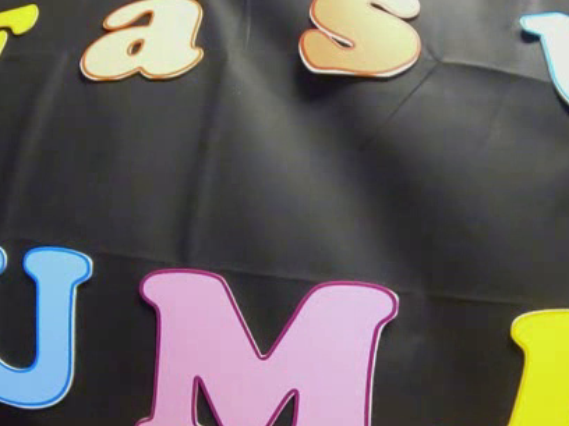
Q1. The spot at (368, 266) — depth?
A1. 593 mm

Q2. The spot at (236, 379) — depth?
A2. 571 mm

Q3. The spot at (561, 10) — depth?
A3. 675 mm

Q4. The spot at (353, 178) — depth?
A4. 628 mm

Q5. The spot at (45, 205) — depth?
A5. 664 mm

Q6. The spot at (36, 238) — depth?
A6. 649 mm

